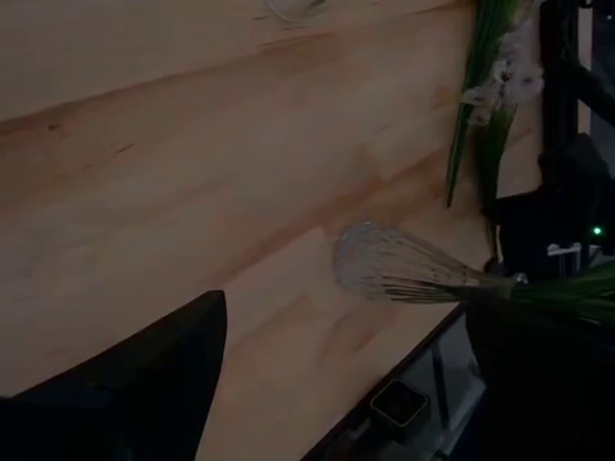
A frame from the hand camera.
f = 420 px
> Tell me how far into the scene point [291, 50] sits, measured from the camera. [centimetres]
30.4 cm
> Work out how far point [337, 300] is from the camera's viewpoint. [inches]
14.8 in
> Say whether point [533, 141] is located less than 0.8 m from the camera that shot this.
yes
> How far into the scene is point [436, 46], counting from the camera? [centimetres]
41.2 cm
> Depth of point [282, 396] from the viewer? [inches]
13.8 in
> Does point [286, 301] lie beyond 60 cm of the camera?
no
